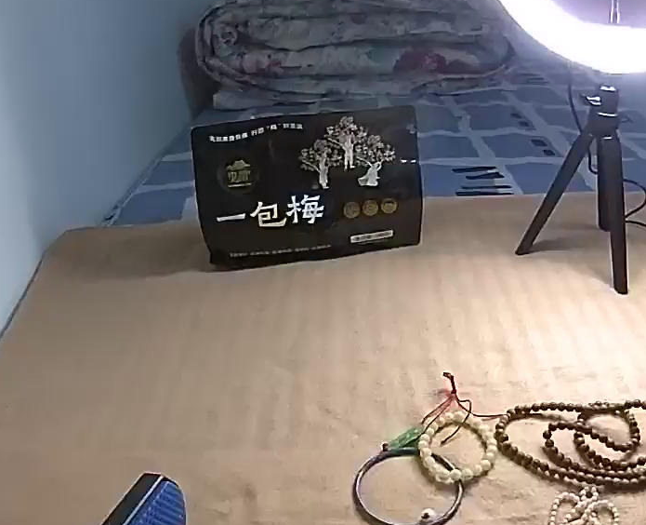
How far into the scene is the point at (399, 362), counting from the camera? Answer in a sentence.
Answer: From where the picture was taken, the point at (399, 362) is about 46.3 cm away.
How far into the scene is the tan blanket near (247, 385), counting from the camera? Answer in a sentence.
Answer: From where the picture was taken, the tan blanket near (247, 385) is about 46.0 cm away.
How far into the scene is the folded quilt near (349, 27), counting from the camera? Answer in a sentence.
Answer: From where the picture was taken, the folded quilt near (349, 27) is about 118.0 cm away.
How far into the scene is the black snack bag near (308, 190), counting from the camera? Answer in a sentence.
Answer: From where the picture was taken, the black snack bag near (308, 190) is about 59.8 cm away.
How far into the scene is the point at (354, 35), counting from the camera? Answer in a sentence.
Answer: From where the picture was taken, the point at (354, 35) is about 119.1 cm away.
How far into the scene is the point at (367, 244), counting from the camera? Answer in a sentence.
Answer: From where the picture was taken, the point at (367, 244) is about 62.1 cm away.
